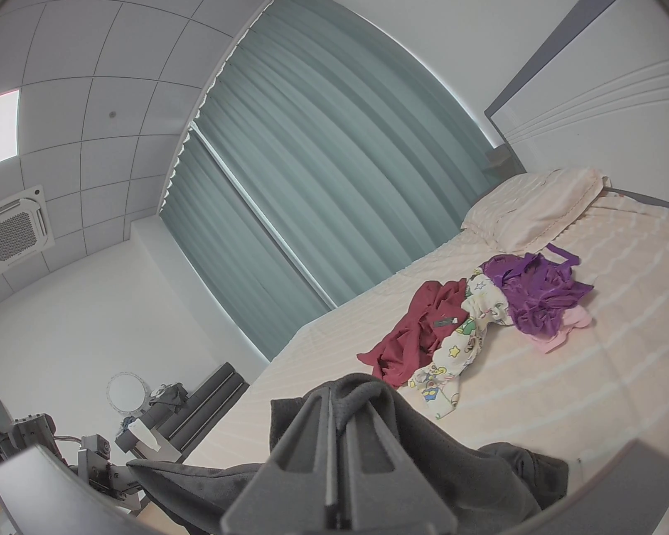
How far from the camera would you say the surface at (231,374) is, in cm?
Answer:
Roughly 239.7 centimeters from the viewpoint.
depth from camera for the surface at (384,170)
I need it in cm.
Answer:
Close to 145.9 centimeters.
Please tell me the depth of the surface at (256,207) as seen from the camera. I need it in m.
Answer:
It's about 1.976 meters away.
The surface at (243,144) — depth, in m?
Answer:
Around 1.774 meters.
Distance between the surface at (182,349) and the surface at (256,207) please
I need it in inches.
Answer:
80.2 inches
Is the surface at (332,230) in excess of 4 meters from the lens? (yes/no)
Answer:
No
